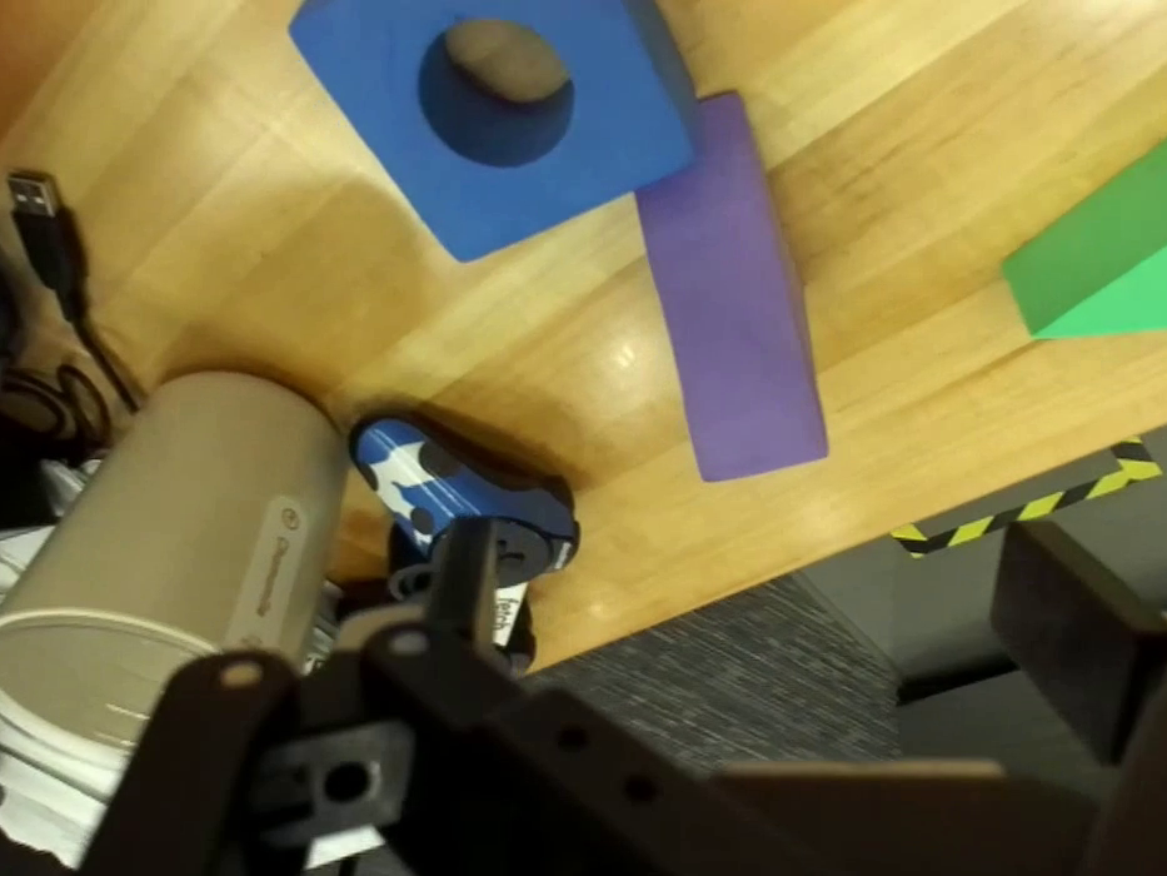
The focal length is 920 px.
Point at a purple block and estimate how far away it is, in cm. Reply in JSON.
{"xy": [711, 229], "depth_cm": 25.4}
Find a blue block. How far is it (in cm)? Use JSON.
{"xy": [505, 167], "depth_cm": 24.0}
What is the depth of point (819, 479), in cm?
36.1
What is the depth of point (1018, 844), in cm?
8.6
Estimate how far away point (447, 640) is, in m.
0.115
